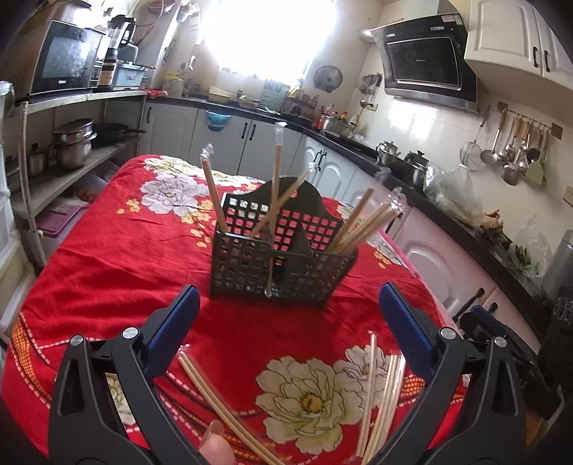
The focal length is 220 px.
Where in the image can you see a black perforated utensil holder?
[279,265]

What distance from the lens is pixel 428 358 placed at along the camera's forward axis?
0.054m

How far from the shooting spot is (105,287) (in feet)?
0.677

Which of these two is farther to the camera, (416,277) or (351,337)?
(416,277)

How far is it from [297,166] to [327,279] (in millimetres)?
1455

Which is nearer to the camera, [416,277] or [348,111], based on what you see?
[416,277]

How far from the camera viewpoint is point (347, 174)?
1026mm

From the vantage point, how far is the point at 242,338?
0.762 feet

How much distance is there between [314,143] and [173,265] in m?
1.337

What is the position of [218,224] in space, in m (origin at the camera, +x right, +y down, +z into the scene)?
(-0.071, -0.004, 0.226)

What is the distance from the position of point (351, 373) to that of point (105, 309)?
0.312m

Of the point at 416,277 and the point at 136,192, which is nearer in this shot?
the point at 136,192

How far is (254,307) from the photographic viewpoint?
0.279 m

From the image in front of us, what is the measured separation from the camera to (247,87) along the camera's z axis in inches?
69.08

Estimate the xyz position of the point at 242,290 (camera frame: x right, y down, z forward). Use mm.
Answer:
(-57, 83, 281)

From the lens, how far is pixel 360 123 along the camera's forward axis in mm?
1829

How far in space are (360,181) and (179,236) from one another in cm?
80.5

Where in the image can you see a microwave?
(64, 57)

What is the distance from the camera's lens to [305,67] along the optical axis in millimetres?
1802

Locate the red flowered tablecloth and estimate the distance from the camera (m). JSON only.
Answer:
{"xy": [118, 258], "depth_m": 0.247}
